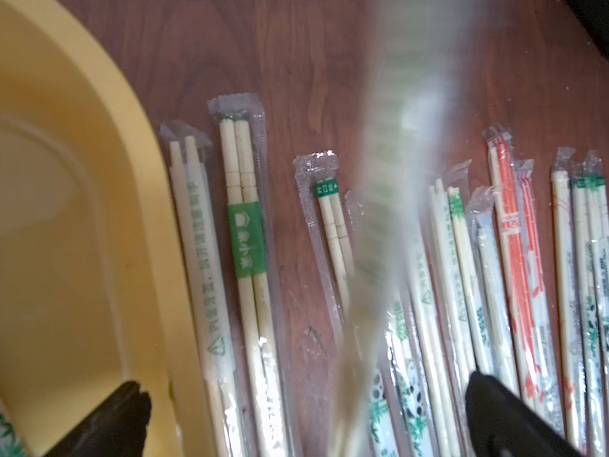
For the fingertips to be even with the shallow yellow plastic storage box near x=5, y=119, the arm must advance 4.2 centimetres.
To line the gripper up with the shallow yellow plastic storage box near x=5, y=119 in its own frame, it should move 9.5 centimetres left and 5.7 centimetres up.
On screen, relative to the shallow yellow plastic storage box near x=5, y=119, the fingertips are lower.
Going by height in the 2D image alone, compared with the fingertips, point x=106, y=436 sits lower.
